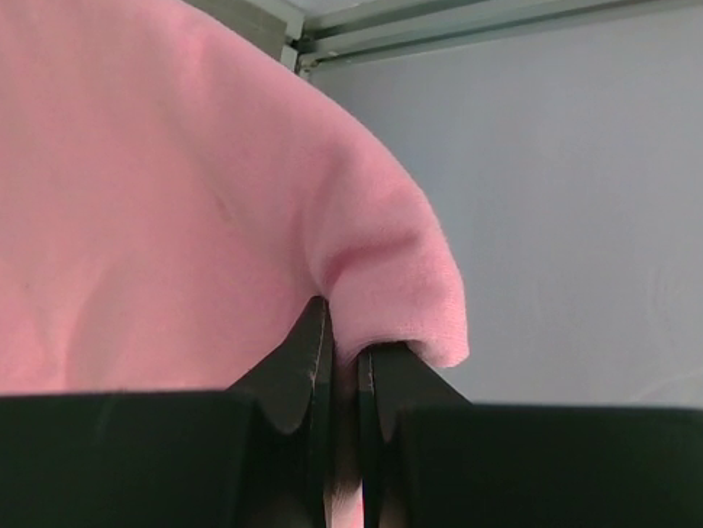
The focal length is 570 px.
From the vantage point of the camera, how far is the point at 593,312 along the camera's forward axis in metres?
0.280

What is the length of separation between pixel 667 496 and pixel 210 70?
0.153m

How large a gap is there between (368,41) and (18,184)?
10.67 inches

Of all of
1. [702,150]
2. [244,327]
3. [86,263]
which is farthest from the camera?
[702,150]

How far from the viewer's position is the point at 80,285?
195 mm

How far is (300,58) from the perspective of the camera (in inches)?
16.82

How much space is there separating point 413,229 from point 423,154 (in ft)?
0.828

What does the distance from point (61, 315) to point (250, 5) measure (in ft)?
0.878

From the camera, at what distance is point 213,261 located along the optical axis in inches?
6.90

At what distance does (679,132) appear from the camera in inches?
10.22

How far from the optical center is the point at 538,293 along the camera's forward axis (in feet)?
0.990

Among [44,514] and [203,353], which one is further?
[203,353]

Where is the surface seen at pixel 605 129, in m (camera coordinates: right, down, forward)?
(0.130, -0.069, 0.284)

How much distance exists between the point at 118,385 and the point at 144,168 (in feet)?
0.242

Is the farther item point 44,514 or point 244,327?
point 244,327

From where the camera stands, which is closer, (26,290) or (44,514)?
(44,514)

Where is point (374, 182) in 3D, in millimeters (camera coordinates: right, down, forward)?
(5, -19, 130)

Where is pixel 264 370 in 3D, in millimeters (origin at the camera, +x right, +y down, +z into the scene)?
(-14, 17, 92)

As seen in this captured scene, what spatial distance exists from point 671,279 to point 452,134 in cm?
15.4

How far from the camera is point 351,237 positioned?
0.130 metres

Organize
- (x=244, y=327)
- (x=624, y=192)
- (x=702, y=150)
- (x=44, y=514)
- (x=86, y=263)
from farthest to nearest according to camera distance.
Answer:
(x=624, y=192) → (x=702, y=150) → (x=86, y=263) → (x=244, y=327) → (x=44, y=514)

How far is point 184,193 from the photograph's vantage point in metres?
0.175

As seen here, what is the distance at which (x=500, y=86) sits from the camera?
330 mm
